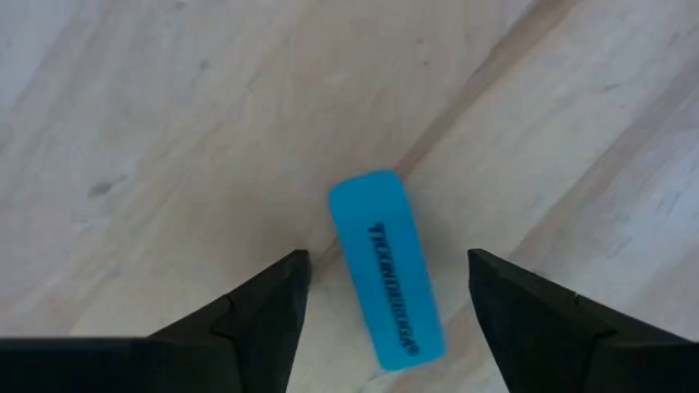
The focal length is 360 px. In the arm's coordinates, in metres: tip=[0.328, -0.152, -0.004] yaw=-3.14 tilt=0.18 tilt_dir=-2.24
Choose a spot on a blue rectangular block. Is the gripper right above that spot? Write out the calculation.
Blue rectangular block: at (389, 272)
Spot straight below the gripper: (384, 261)
Error right in the image ≈ 0.001 m
Error up in the image ≈ -0.004 m
Image right, in the arm's axes = (cos(yaw), sin(yaw)) = (cos(-3.14), sin(-3.14)) = (-1.000, -0.002)
Image up, in the arm's axes = (-sin(yaw), cos(yaw)) = (0.002, -1.000)
Move = error right · image right + error up · image up = 0.001 · (-1.000, -0.002) + (-0.004) · (0.002, -1.000) = (-0.001, 0.004) m
New position = tip + move = (0.328, -0.152) + (-0.001, 0.004) = (0.327, -0.148) m
Length of the move = √((-0.001)² + 0.004²) = 0.004 m
Lined up (within 0.02 m)? 0.004 < 0.02, so yes
